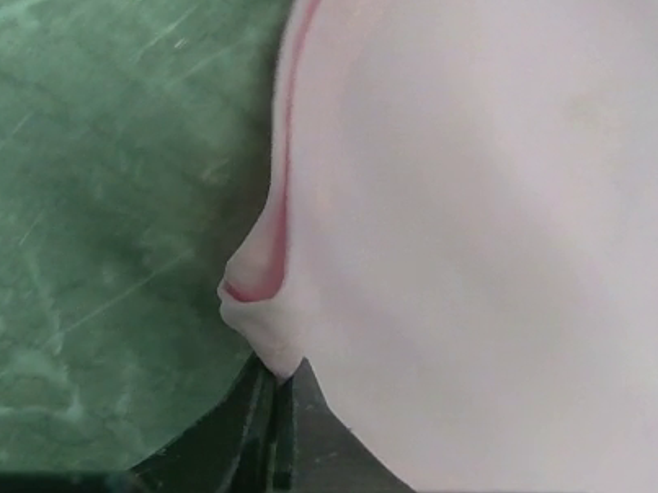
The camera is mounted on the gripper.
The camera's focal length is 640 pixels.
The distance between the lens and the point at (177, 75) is 14.4 centimetres.
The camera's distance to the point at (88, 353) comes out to 15.4 centimetres.
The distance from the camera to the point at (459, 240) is 18.5 centimetres.
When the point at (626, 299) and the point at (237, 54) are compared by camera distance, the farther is the point at (626, 299).
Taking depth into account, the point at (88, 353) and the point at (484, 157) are 11.7 centimetres apart.
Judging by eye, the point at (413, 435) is 19.8 centimetres from the camera.
